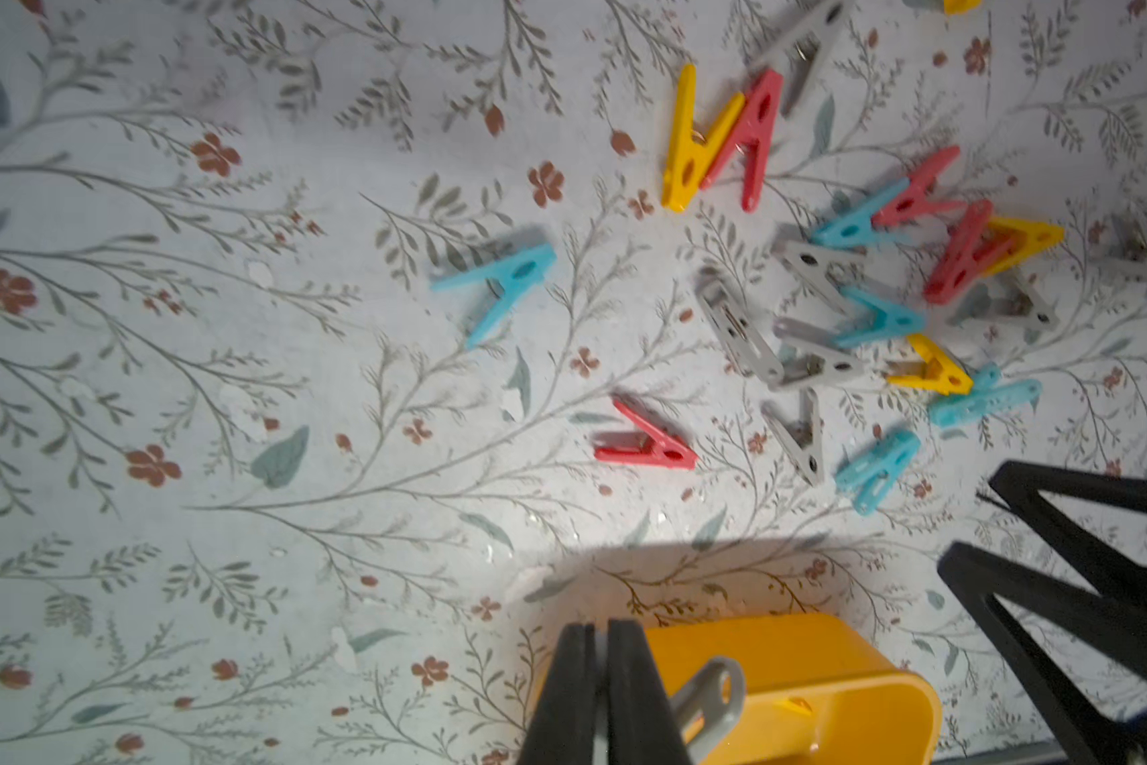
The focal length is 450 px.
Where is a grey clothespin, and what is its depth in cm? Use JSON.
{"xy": [744, 342], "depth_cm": 22.9}
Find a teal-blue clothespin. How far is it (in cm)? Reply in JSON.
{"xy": [869, 477], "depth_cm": 28.0}
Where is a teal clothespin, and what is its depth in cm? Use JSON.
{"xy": [851, 231], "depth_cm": 23.8}
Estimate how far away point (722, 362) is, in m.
0.25
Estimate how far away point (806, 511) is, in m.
0.29
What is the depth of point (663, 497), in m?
0.26
